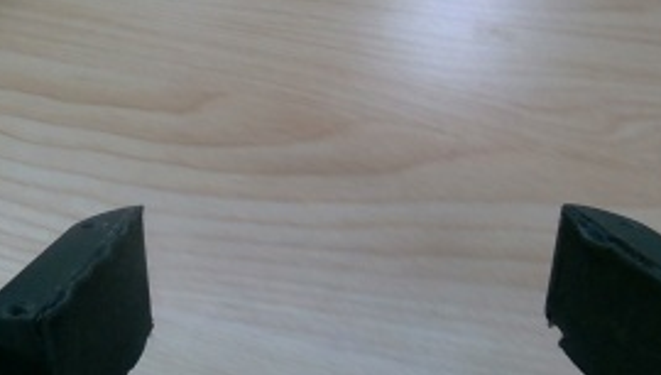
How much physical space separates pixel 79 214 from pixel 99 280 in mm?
112

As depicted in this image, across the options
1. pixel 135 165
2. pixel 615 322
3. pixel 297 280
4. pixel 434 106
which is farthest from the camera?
pixel 434 106

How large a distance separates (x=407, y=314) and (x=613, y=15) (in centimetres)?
17.1

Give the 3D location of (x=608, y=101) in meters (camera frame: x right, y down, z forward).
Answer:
(0.106, -0.033, 0.209)

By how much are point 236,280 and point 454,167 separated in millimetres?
85

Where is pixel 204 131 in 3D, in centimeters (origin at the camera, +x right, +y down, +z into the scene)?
(-4.6, -2.1, 19.4)

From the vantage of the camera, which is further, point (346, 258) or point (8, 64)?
point (8, 64)

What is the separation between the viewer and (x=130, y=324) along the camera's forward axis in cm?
8.2

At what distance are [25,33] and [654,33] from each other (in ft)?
0.874

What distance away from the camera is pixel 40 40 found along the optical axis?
218mm

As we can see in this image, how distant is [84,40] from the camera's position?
0.219 metres

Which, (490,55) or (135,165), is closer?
(135,165)

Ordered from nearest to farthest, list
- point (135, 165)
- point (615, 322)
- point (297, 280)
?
point (615, 322) → point (297, 280) → point (135, 165)

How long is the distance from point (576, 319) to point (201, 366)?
101mm

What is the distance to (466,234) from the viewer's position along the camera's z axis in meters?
0.174

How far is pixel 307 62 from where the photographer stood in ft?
0.710

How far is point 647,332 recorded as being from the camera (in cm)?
7.3

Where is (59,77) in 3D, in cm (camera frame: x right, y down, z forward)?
(-10.7, -4.4, 20.7)

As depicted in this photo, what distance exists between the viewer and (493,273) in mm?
167

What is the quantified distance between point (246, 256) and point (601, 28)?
0.181 m

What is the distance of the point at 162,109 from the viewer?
0.200 metres

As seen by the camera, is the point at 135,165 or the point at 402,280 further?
the point at 135,165

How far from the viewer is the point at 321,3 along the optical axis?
0.780 ft
